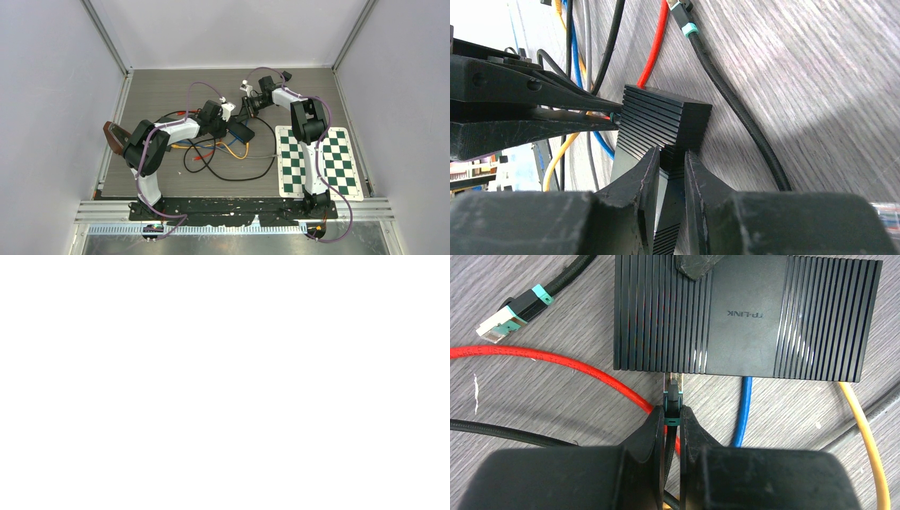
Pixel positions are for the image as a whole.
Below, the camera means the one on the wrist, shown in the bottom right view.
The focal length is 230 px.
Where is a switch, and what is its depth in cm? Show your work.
Location: (779, 319)
Opposite edges: (614, 308), (871, 321)
Size in the image = √((871 - 614)² + (321 - 308)²) = 257 px
True size ≈ 14.0 cm
Distance = focal length · true size / size in the image = 230 · 14.0 / 257 = 12.5 cm
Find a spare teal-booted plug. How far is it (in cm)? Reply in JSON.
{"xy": [514, 313], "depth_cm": 12.6}
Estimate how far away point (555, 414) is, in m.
0.152
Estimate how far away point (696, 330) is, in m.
0.121
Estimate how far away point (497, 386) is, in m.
0.144
